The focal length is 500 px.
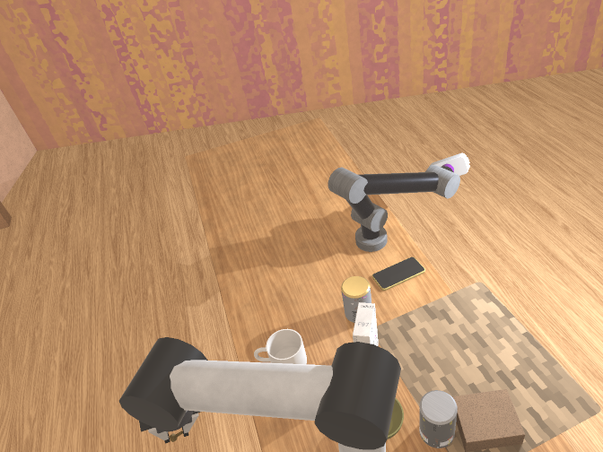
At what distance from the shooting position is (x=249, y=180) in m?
1.87

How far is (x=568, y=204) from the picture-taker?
2507 millimetres

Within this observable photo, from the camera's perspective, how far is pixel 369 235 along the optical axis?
1467 mm

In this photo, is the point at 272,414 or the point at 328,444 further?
the point at 328,444

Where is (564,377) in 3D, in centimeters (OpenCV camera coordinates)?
(59.6, 34.2, 109.4)

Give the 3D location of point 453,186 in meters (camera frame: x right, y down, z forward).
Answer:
(0.431, -0.111, 1.384)

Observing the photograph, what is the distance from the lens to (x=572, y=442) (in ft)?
5.38

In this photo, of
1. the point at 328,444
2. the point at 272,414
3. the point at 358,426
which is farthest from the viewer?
the point at 328,444

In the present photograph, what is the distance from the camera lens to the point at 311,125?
83.14 inches

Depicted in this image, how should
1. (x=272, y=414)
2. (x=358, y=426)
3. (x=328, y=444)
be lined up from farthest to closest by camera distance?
(x=328, y=444) → (x=272, y=414) → (x=358, y=426)

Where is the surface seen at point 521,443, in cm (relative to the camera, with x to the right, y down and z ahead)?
(45.4, 44.8, 99.9)

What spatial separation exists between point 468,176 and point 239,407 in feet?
7.96

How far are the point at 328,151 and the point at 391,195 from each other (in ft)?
3.08

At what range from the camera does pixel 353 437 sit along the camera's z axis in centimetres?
62.2

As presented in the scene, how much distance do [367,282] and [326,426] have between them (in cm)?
65.1

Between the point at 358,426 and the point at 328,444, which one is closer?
the point at 358,426

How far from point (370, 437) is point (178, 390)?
281 millimetres

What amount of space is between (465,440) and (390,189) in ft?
2.11

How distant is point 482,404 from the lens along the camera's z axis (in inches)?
40.81

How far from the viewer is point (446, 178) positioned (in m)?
1.36

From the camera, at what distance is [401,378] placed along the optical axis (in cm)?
116.0

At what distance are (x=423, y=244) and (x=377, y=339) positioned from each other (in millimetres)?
1324
